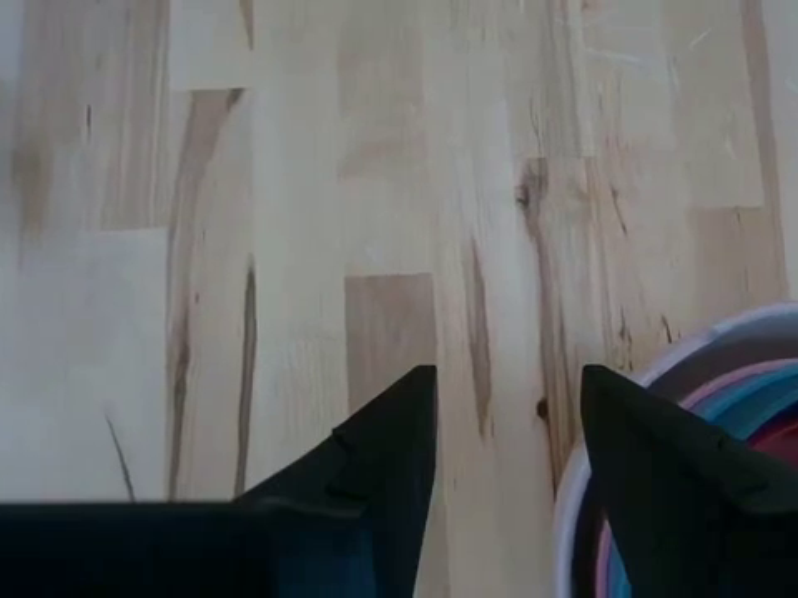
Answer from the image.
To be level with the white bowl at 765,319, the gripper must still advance 7.5 cm.
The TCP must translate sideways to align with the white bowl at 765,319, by 9.3 cm right.
